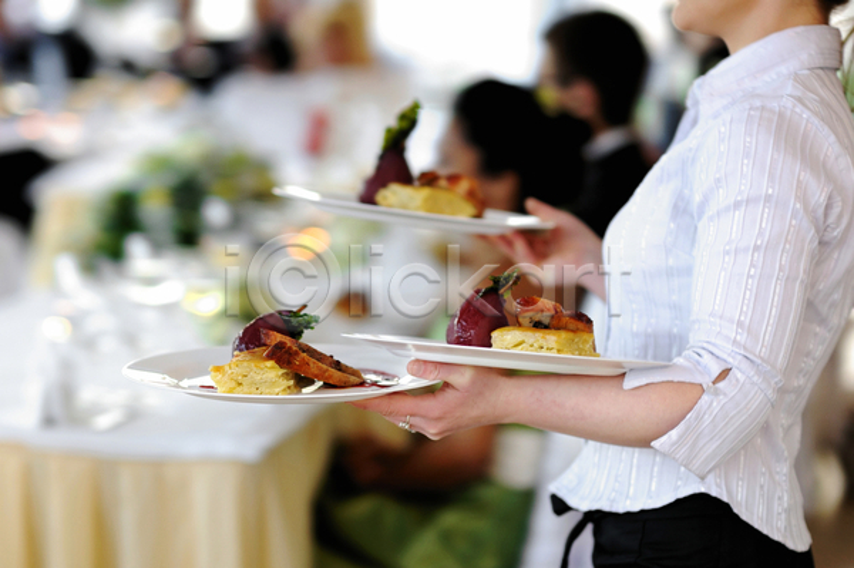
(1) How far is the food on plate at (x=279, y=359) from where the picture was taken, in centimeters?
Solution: 102.9 cm
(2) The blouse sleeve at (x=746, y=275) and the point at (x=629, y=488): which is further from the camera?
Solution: The point at (x=629, y=488)
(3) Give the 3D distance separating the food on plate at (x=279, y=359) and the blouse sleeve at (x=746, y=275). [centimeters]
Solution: 41.6 cm
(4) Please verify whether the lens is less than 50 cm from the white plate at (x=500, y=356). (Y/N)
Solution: N
